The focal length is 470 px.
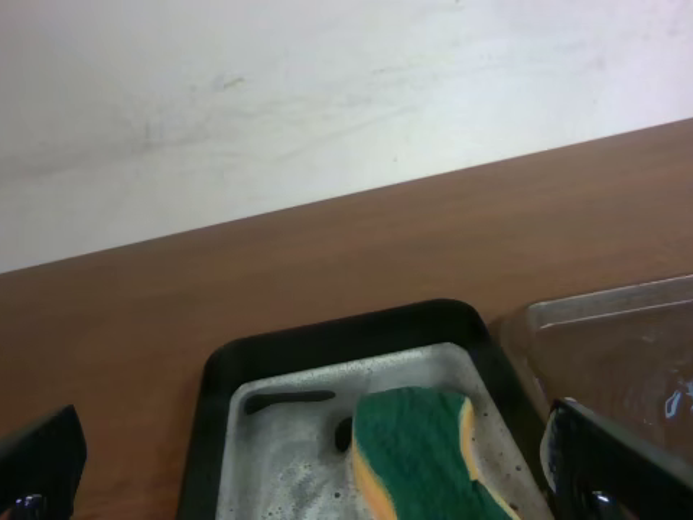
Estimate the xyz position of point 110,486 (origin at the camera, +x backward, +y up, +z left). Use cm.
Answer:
(-29.5, -14.8, 15.4)

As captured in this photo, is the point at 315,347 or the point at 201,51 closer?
the point at 315,347

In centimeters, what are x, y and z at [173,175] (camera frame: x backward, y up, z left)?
(-58.9, 10.8, 22.2)

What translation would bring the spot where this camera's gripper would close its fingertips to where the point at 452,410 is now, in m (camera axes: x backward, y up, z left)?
(-0.170, -0.050, -0.066)

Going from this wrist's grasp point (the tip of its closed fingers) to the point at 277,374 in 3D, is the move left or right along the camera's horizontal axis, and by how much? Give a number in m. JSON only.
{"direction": "left", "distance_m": 0.045}

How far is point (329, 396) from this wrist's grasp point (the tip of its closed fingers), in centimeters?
23.7

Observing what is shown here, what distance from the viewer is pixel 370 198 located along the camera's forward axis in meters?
0.616

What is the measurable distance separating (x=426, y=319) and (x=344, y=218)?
0.869 ft

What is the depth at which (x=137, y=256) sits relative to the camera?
58.7cm

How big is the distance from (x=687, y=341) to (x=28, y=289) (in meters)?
0.670

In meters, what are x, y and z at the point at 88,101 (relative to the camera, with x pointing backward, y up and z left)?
(-0.531, 0.186, 0.304)

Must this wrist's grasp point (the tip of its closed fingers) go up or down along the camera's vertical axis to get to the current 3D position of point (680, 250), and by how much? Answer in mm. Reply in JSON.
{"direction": "up", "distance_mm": 42}

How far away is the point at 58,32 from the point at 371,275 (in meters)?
0.433

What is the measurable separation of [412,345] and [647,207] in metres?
0.307

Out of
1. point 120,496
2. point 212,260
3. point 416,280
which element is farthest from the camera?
point 212,260

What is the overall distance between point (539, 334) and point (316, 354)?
0.163 meters

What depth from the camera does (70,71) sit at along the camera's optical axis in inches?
20.17

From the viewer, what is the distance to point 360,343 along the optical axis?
34.3 centimetres

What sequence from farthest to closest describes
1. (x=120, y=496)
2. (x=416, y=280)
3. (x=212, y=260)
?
1. (x=212, y=260)
2. (x=416, y=280)
3. (x=120, y=496)

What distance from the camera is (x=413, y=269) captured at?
0.456 m

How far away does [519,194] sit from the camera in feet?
1.820

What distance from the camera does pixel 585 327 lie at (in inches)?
13.69

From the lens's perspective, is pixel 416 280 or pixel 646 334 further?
pixel 416 280

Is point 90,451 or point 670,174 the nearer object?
point 90,451

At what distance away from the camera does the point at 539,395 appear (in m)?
0.299

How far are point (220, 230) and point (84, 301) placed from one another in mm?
185

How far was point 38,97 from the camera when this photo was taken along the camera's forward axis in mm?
520
